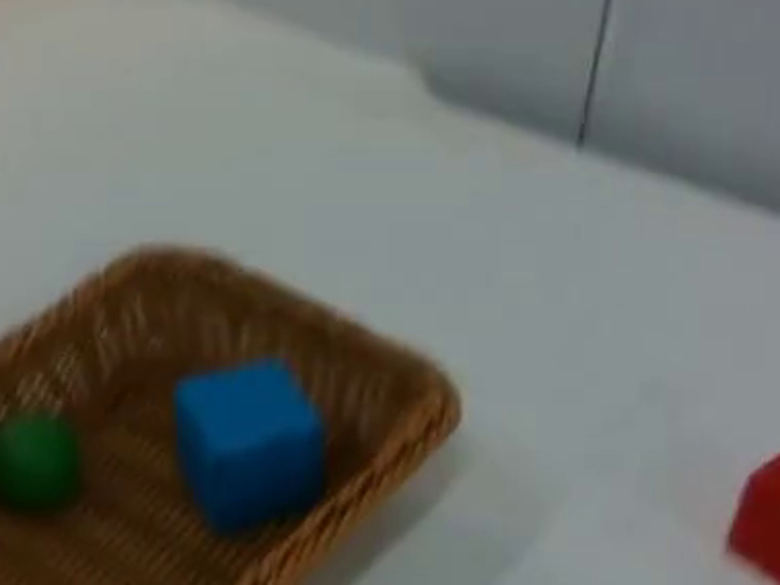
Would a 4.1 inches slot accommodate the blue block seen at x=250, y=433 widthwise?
yep

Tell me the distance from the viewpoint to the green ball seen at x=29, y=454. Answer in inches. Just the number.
21.2

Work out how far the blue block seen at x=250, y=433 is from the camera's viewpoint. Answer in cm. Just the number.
51.7

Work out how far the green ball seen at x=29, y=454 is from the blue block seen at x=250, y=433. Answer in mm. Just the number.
97

